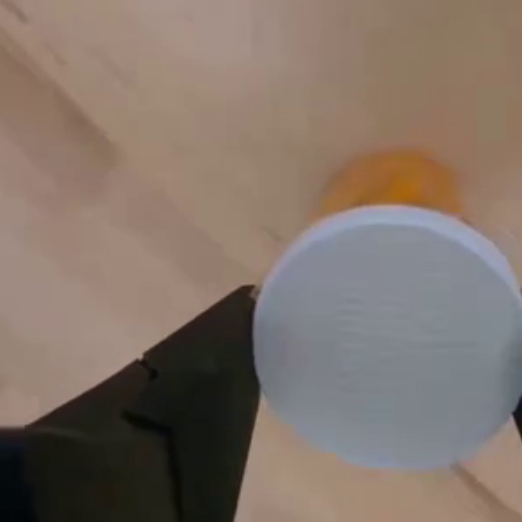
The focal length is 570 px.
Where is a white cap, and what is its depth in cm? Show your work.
Location: (393, 331)
Edge pixels: (391, 206), (391, 466)
Size in pixels = 466 - 206 = 260 px
Physical size ~ 4.3 cm
Depth = focal length * physical size / size in pixels = 570 * 4.3 / 260 = 9.4 cm
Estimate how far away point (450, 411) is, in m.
0.091
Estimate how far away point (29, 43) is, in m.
0.154
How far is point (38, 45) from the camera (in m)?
0.154
